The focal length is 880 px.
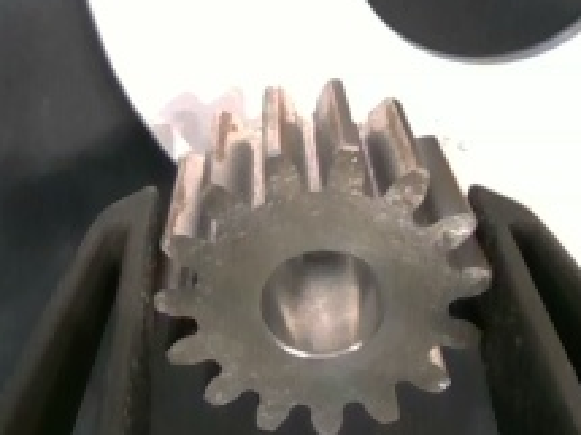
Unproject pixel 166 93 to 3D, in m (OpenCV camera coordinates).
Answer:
(-0.022, -0.021, 0.150)

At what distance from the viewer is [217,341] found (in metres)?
0.111

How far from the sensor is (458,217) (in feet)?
0.339

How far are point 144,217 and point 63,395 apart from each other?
0.101ft

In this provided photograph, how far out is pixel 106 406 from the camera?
82mm

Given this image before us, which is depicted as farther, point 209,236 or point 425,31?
point 425,31

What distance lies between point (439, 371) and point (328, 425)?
0.017 metres

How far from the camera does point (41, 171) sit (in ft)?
0.549

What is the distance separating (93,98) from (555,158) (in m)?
0.084

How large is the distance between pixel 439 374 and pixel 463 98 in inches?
2.22

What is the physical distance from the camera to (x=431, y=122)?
15.3 centimetres

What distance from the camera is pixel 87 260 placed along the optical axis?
0.339ft

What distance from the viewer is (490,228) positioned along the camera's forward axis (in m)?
0.111

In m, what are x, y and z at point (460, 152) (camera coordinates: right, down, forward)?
(0.029, -0.011, 0.155)

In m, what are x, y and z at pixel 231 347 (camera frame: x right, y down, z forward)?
(-0.008, 0.017, 0.112)

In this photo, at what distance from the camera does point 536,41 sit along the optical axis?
156mm

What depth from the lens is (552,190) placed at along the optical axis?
159 mm

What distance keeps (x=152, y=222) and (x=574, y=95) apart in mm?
79

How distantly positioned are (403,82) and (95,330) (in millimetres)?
75

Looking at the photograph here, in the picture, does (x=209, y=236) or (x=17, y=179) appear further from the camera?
(x=17, y=179)
